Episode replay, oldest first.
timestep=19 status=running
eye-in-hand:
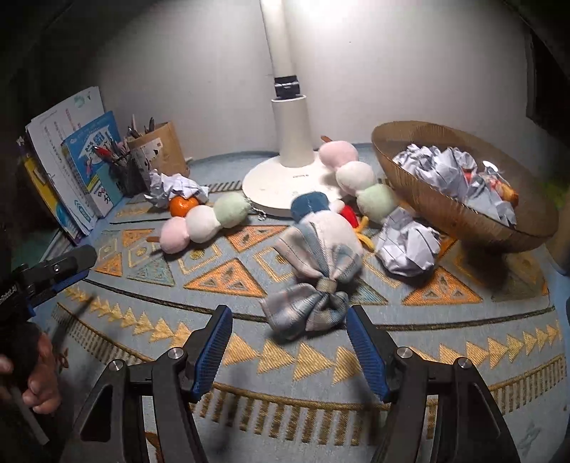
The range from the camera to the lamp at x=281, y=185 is 27 centimeters.
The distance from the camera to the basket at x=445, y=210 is 14 centimeters.
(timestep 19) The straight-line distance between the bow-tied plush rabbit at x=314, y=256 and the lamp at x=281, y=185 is 15 centimeters.
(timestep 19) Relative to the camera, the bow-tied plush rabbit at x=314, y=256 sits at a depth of 15 centimeters.
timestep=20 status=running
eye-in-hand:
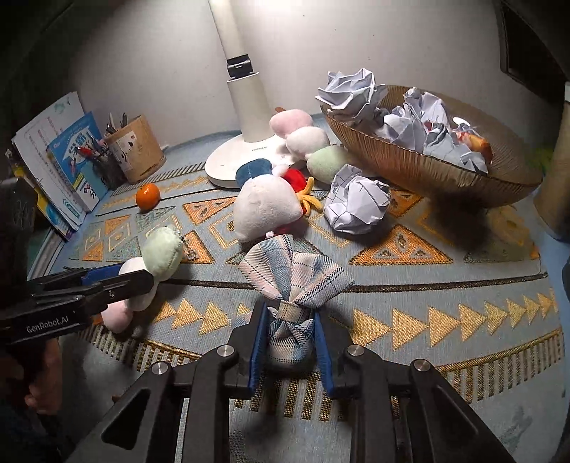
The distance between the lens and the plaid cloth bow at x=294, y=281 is 12 centimeters.
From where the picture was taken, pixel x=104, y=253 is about 24 centimeters away.
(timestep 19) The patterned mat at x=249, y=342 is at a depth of 16 centimeters.
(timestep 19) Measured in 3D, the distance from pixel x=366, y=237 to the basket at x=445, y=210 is 8 centimeters.
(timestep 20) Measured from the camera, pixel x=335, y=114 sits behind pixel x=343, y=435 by 9 centimeters.
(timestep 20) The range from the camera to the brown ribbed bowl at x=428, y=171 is 12 centimeters.
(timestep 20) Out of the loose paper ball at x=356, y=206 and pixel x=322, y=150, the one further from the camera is pixel x=322, y=150.
